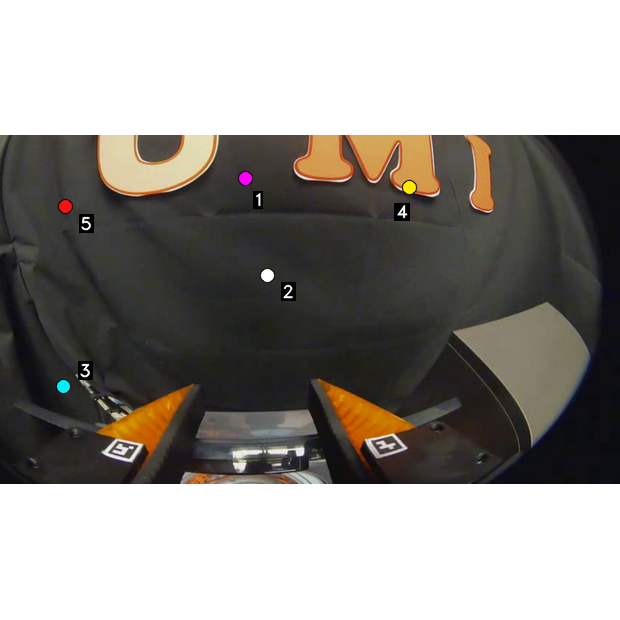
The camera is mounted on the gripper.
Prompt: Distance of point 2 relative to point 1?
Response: ~24cm

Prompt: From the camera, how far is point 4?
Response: ~45cm

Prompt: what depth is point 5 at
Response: ~28cm

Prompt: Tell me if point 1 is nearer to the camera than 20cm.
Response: No

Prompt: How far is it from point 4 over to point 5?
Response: ~82cm

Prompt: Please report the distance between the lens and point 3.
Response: ~39cm

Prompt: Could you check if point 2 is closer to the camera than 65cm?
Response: Yes

